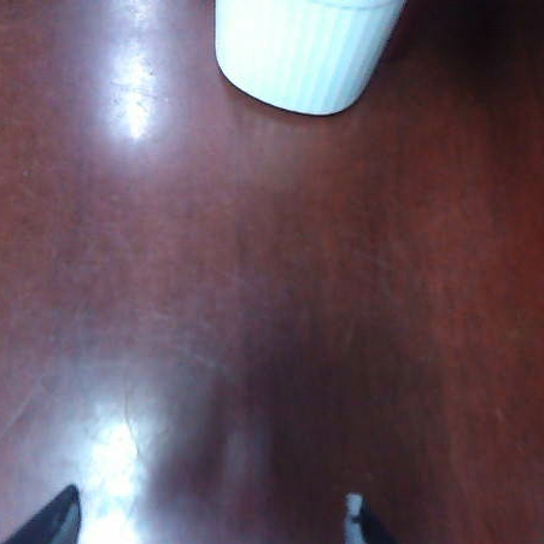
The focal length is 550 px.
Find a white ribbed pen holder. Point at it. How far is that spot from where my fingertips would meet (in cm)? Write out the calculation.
Where the fingertips would meet: at (211, 510), depth ≈ 9.5 cm
White ribbed pen holder: at (300, 54), depth ≈ 24.8 cm
Forward = object depth - fingertip depth = 24.8 - 9.5 = 15.3 cm
Right of the fingertips ≈ 2.6 cm
Down from the fingertips ≈ -14.5 cm
Straight-line distance = √(forward² + right² + down²) = √(15.3² + 2.6² + (-14.5)²) = 21.2 cm
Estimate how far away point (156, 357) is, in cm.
26.0
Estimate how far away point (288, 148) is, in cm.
29.1
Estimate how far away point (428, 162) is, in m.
0.296
